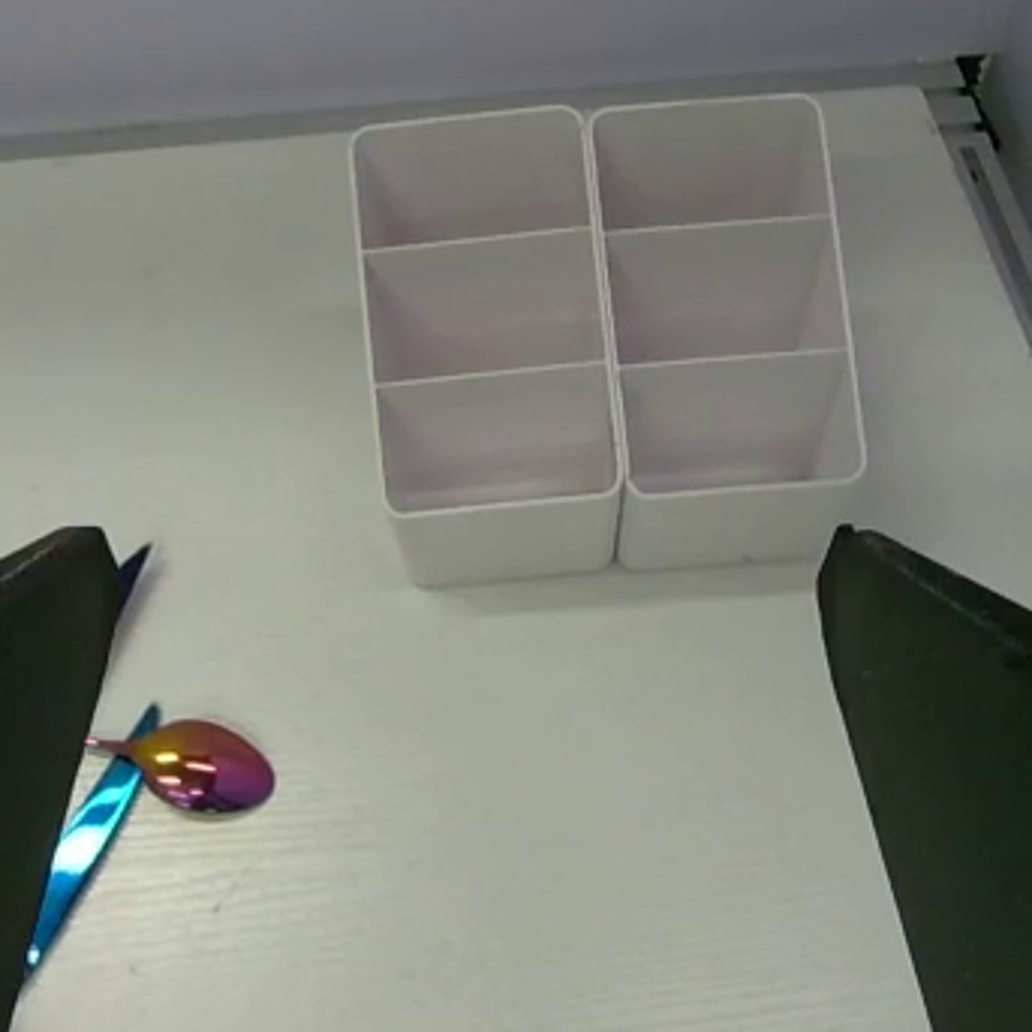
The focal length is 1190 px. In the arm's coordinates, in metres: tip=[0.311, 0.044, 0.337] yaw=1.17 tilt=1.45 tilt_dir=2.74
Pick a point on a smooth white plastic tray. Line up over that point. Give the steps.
Smooth white plastic tray: at (500, 531)
Going straight down, the gripper lands at: (506, 968)
Gap right in the image ~ 0.002 m
Gap up in the image ~ 0.153 m
Image right, in the arm's axes = (cos(yaw), sin(yaw)) = (cos(1.17), sin(1.17)) = (0.390, 0.921)
Image up, in the arm's axes = (-sin(yaw), cos(yaw)) = (-0.921, 0.390)
Move = gap right * image right + gap up * image up = 0.002 * (0.390, 0.921) + 0.153 * (-0.921, 0.390) = (-0.140, 0.062) m
Goal = tip + move = (0.311, 0.044) + (-0.140, 0.062) = (0.171, 0.106) m
Distance to move = sqrt((-0.140)**2 + 0.062**2) = 0.153 m
Lined up already (within 0.02 m)? 0.153 >= 0.02, so no
